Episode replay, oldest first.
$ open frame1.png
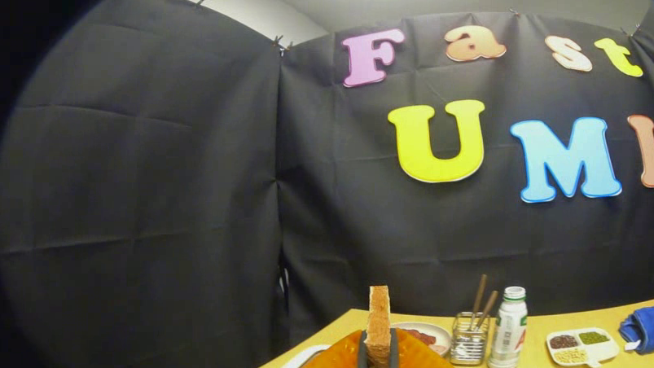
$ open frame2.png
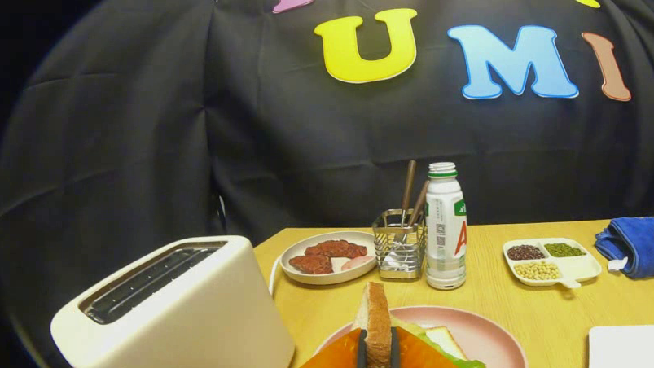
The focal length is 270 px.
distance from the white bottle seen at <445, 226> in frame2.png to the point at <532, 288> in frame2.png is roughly 176 millimeters
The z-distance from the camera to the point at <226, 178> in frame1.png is 902 millimeters.
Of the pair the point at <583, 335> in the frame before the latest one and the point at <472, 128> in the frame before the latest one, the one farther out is the point at <472, 128> in the frame before the latest one.
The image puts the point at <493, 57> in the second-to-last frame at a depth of 758 millimeters.
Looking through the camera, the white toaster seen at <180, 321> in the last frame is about 130 millimeters away.
